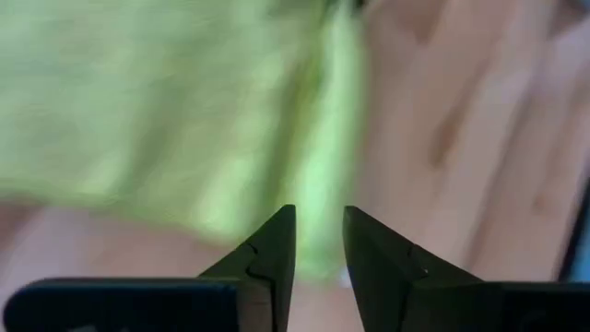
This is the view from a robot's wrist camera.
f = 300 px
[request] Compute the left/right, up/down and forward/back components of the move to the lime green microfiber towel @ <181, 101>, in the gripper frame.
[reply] left by 6.2 cm, up by 3.8 cm, forward by 3.7 cm
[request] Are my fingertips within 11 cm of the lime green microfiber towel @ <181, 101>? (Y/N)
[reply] Y
